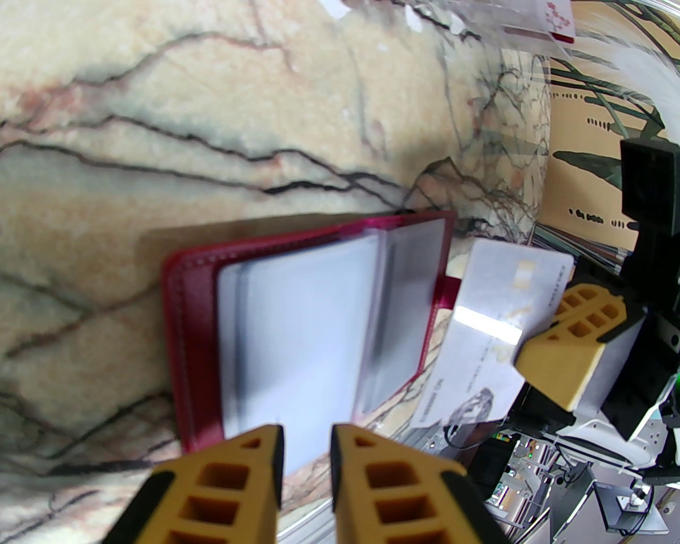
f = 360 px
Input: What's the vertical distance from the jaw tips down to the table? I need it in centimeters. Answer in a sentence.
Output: I'd estimate 2.3 cm.
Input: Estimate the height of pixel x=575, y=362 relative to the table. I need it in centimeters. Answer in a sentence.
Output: It's 9.3 cm up.
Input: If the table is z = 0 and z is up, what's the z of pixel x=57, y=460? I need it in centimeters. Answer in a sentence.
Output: It's 0.0 cm up.
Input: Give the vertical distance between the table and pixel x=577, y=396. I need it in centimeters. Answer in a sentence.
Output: Its height is 10.2 cm.
